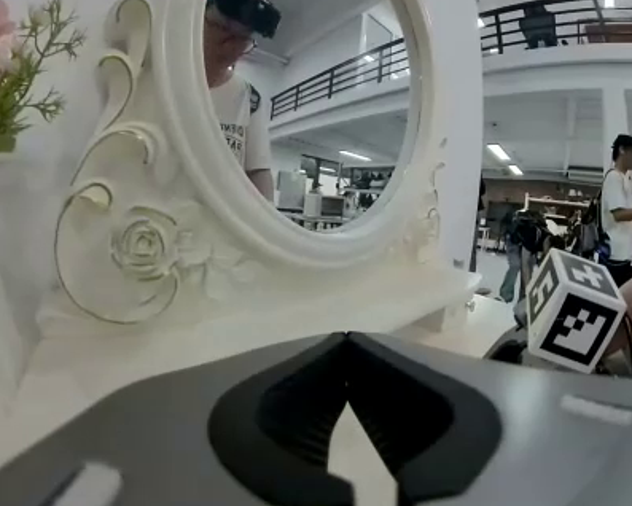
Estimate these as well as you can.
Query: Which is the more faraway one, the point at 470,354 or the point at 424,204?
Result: The point at 424,204 lies farther out.
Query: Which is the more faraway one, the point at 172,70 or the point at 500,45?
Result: The point at 500,45 lies farther out.
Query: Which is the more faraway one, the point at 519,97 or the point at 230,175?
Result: The point at 519,97 lies farther out.
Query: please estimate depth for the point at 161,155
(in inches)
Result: Roughly 7.6 inches.
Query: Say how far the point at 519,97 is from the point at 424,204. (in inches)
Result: That's roughly 119.7 inches.
